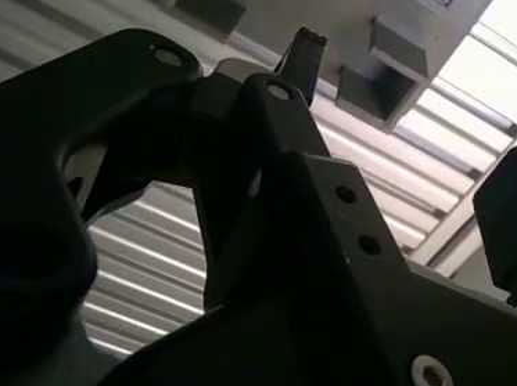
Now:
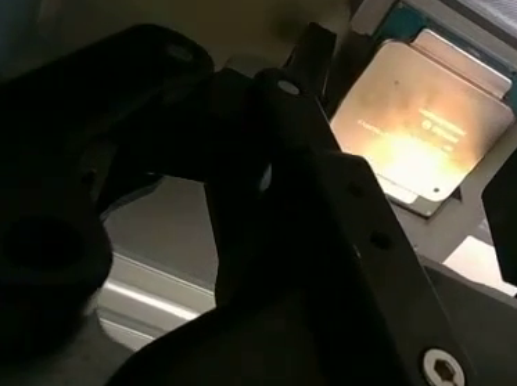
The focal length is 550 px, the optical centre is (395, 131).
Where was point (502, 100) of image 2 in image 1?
out of view
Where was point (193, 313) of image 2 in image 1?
hidden
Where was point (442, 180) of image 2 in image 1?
out of view
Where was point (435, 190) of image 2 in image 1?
out of view
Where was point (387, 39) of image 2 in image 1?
out of view
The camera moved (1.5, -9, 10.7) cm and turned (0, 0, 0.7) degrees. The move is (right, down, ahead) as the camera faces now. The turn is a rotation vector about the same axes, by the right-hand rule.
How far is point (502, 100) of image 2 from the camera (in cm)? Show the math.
Match in image 1: out of view, so can't triangulate
Depth ~ 14.5 cm
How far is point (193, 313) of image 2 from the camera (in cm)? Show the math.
Match in image 1: hidden, so can't triangulate
Depth ~ 21.4 cm
